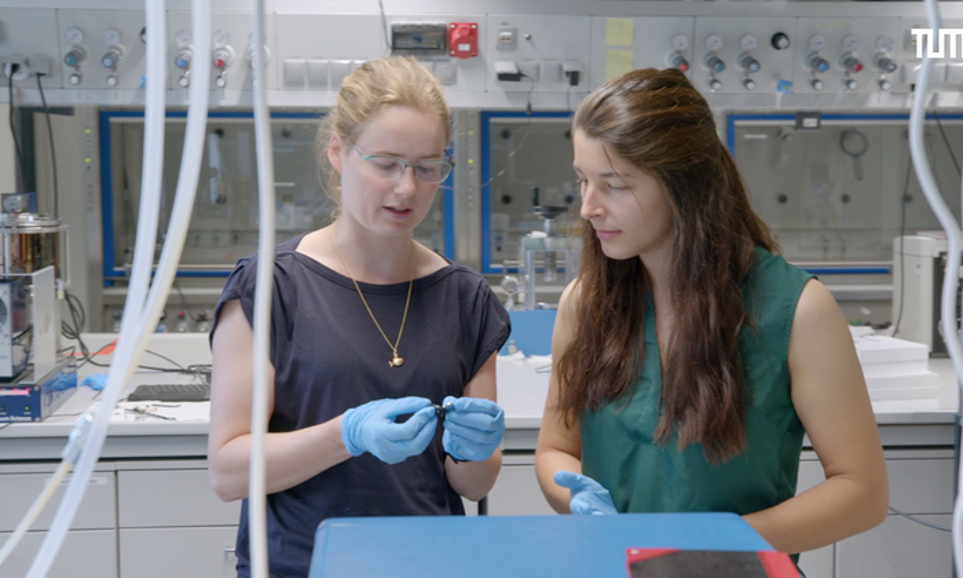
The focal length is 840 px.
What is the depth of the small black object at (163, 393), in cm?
242.0
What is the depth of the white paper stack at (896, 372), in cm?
243.4
